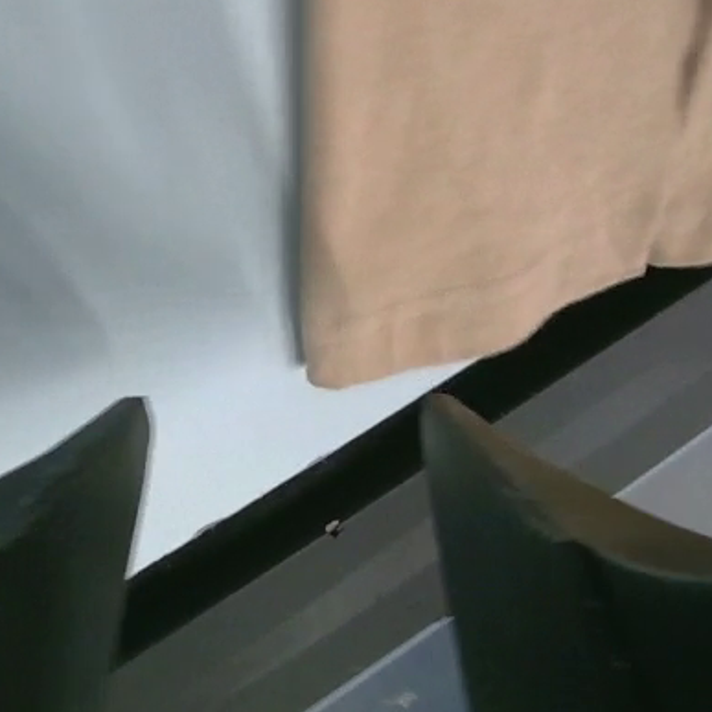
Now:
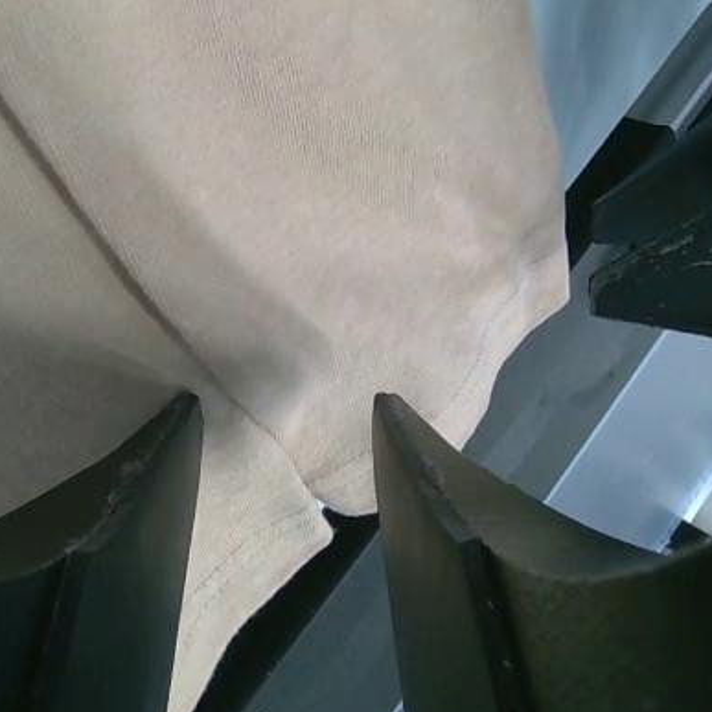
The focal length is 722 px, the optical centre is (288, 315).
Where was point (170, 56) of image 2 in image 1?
out of view
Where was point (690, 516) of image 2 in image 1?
out of view
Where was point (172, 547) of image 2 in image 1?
on the gripper
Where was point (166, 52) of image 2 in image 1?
out of view
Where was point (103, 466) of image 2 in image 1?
on the gripper
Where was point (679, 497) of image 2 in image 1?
out of view
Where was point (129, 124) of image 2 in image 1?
out of view
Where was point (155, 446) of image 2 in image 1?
on the gripper
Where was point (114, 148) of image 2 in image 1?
out of view
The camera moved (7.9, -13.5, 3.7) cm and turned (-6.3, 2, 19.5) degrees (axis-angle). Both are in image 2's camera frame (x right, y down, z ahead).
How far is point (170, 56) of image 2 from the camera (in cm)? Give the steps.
Match in image 1: out of view, so can't triangulate
Estimated depth ≈ 11.3 cm
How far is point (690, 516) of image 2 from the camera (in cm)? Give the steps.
Match in image 1: out of view, so can't triangulate
Estimated depth ≈ 64.9 cm
